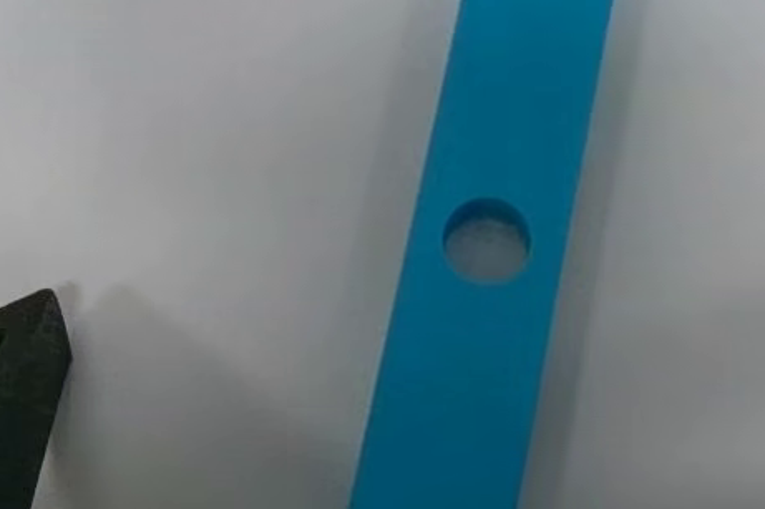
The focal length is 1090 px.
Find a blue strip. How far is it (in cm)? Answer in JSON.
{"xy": [433, 503], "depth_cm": 12.1}
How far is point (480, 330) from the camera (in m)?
0.125
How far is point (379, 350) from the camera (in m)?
0.134
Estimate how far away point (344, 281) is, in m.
0.136
